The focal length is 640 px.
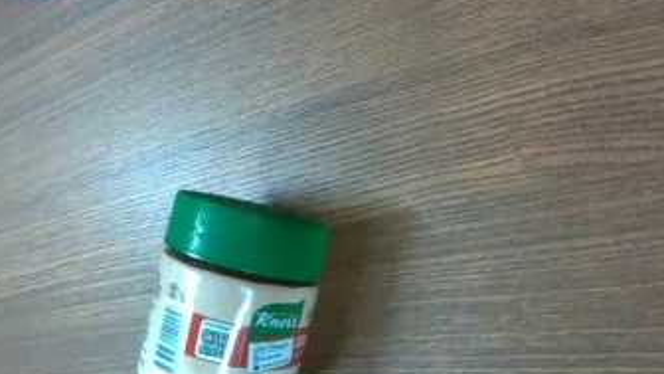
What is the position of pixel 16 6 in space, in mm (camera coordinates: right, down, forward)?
(-208, -119, 407)

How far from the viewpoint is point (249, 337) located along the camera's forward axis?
9.32 inches

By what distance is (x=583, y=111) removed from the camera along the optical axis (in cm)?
24.8

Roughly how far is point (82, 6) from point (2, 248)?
0.16 meters

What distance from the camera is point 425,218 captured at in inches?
10.62

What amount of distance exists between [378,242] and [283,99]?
0.08 m

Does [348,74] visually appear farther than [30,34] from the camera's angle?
No

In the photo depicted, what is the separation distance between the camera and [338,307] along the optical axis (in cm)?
28.3

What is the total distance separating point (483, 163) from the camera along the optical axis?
26.2 cm

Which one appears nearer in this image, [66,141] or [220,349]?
[220,349]

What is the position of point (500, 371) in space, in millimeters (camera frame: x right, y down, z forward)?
(64, 71, 251)

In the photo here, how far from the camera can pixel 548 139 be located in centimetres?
25.2

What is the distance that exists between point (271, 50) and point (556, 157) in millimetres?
140

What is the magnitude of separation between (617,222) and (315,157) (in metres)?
0.13

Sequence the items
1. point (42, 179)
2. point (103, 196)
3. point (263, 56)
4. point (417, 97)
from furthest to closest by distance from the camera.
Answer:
point (42, 179) > point (103, 196) > point (263, 56) > point (417, 97)

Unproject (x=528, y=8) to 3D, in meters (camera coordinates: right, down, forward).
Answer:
(0.075, -0.069, 0.260)

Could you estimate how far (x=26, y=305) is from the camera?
1.235 feet

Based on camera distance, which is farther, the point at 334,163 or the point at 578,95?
the point at 334,163

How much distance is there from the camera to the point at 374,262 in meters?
0.28

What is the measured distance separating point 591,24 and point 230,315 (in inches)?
6.76

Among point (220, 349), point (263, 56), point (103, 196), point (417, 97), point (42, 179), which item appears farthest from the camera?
point (42, 179)

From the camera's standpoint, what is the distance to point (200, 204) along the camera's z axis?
0.24m

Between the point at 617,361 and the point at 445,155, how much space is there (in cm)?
9.9
